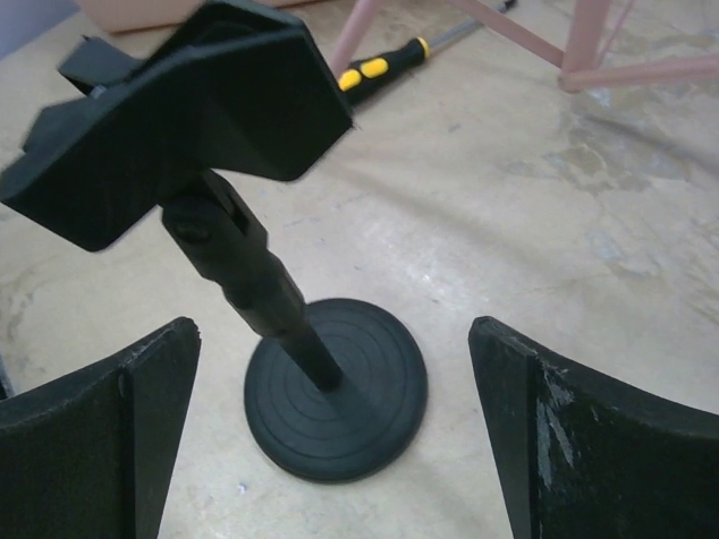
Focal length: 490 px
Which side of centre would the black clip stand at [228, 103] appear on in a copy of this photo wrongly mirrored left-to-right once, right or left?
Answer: Right.
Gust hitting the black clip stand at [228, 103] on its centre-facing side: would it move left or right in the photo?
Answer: Left.
